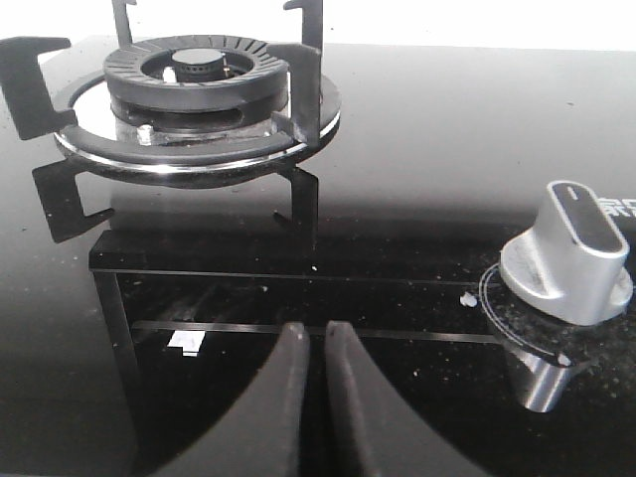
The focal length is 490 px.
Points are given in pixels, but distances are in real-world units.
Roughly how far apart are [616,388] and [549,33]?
51.7 cm

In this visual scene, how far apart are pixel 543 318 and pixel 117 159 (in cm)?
21.8

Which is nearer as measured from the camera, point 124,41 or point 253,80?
point 253,80

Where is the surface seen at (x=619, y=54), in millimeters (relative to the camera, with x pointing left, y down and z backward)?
(-287, -157, -472)

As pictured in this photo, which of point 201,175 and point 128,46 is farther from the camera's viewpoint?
point 128,46

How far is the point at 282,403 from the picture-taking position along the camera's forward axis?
0.078 metres

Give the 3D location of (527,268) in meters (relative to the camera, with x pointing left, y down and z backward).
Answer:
(-0.074, 0.018, -0.175)

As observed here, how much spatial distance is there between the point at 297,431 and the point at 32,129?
26.4 cm

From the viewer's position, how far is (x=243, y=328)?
0.572ft

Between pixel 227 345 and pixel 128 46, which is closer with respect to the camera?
pixel 227 345

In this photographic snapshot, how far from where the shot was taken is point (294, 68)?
247mm

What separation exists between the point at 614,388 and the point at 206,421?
0.125 m

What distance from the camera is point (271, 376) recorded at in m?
0.087

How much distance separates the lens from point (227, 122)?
290 millimetres

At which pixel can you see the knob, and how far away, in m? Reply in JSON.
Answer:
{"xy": [572, 259], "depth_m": 0.155}

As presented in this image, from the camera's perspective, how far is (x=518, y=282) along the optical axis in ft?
0.563

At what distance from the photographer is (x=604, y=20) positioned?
55.6 centimetres

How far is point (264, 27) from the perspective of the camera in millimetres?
578
